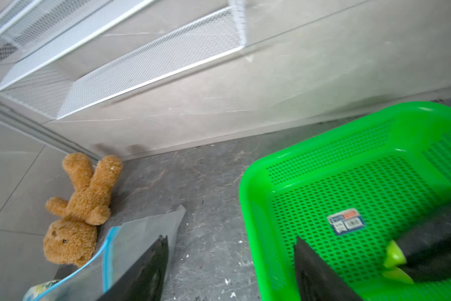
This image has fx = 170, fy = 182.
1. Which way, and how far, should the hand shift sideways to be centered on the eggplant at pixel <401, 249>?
26.2 centimeters right, approximately.
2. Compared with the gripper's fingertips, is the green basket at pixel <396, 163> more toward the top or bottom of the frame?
The green basket at pixel <396, 163> is closer to the top edge than the gripper's fingertips.
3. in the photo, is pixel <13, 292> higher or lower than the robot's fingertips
In the photo, pixel <13, 292> appears lower than the robot's fingertips.
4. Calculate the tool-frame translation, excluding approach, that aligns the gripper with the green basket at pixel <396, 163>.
Shift 32.6 centimeters right and 8.4 centimeters down.
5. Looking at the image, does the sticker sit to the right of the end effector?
Yes
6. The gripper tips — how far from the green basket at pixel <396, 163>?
Around 40.9 centimeters to the green basket.
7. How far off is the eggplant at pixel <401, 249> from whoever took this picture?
About 26.3 centimeters.
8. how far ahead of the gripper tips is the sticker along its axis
Roughly 17.0 centimeters ahead of the tips.
